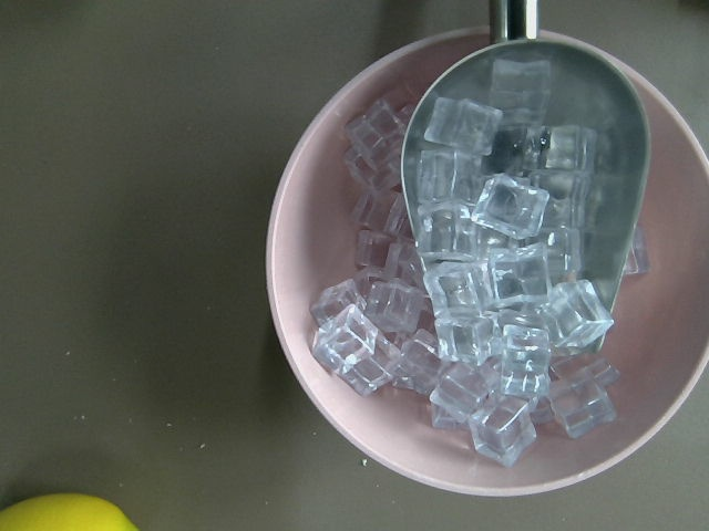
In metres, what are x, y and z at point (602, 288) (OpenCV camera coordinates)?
(0.111, 0.011, 0.231)

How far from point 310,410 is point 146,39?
24.7 cm

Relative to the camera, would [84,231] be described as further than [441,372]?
Yes

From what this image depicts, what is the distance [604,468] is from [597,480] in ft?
0.39

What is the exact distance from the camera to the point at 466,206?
0.23 meters

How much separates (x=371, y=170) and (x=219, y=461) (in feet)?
0.65

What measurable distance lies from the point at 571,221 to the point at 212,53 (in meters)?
0.23

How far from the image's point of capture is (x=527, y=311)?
0.761 ft

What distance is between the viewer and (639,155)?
0.21 metres

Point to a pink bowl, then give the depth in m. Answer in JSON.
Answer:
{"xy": [289, 277], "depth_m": 0.235}

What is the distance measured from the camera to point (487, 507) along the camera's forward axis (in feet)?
1.05

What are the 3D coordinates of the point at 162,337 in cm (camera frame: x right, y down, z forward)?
(-11.8, 4.5, 31.2)

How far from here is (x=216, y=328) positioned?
313 millimetres

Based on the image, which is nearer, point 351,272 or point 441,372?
point 441,372

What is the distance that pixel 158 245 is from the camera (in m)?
0.31

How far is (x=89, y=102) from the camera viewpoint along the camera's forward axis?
308 mm

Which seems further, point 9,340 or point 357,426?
point 9,340

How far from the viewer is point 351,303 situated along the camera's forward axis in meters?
0.26
